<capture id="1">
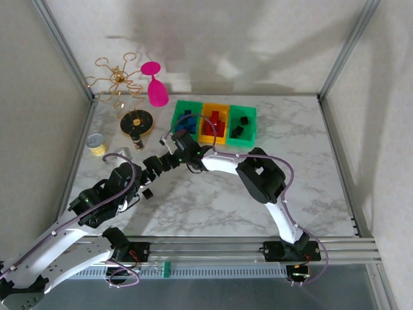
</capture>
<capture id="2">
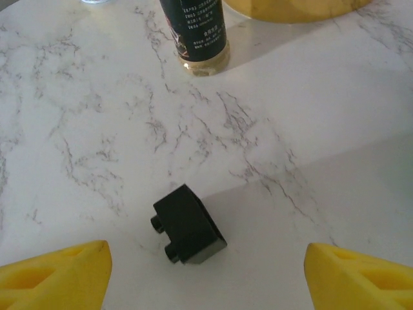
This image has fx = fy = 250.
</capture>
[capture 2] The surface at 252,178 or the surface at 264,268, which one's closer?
In the comparison between the surface at 264,268 and the surface at 252,178, the closer to the camera is the surface at 264,268.
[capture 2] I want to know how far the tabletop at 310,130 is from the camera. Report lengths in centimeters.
The tabletop at 310,130 lies at roughly 15.6 cm from the camera.
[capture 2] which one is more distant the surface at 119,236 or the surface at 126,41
For the surface at 119,236 versus the surface at 126,41, the deeper object is the surface at 126,41.
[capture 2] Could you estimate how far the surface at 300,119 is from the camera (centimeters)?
From the lens, the surface at 300,119 is about 16.0 cm away.
